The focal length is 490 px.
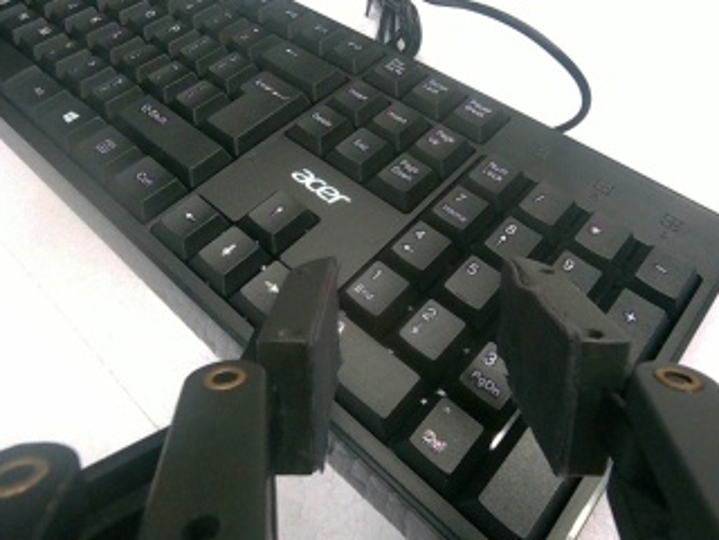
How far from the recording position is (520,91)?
0.218m

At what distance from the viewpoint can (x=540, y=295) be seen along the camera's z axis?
8.2 cm

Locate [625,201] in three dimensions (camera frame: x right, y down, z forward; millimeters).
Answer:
(85, -22, 151)

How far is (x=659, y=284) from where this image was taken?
0.427 feet

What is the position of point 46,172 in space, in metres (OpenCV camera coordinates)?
(-0.118, -0.037, 0.186)

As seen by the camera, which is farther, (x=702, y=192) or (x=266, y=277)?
(x=702, y=192)

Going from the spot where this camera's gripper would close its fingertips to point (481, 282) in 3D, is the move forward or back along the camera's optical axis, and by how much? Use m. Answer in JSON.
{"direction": "forward", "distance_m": 0.021}

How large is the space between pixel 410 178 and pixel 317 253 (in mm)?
38

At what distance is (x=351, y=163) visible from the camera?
16.1 centimetres

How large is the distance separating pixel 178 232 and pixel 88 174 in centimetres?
5.1

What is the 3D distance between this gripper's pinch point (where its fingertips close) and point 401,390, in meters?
0.021

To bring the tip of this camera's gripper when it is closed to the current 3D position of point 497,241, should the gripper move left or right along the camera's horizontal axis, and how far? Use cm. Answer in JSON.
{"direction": "right", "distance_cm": 2.7}

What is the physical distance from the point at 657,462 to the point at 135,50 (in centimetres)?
22.1

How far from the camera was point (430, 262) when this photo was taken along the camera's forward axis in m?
0.137

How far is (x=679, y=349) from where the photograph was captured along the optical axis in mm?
125

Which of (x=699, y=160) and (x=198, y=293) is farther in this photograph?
(x=699, y=160)

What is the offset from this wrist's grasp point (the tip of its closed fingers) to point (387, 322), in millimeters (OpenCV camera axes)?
(-5, 6, 19)

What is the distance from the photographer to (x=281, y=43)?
0.198 m

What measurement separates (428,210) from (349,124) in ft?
0.150

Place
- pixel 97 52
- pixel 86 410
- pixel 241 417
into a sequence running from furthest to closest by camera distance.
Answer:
1. pixel 97 52
2. pixel 86 410
3. pixel 241 417

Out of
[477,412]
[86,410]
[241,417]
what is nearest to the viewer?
[241,417]

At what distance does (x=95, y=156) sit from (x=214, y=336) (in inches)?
3.12

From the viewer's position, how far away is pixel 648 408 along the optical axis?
61 mm

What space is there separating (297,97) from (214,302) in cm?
8.5

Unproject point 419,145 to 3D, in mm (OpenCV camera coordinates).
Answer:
(20, -42, 163)

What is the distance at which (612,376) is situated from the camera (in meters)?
0.070

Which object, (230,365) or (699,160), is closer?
(230,365)
